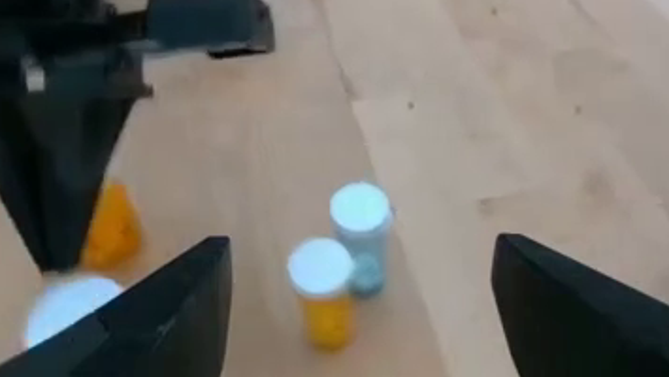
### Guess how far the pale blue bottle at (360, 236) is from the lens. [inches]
10.5 inches

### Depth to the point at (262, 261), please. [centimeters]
32.7 centimeters

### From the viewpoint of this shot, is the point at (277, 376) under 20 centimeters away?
No

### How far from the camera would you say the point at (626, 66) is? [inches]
15.9 inches

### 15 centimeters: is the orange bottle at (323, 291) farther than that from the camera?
Yes

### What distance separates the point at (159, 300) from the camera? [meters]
0.077 meters

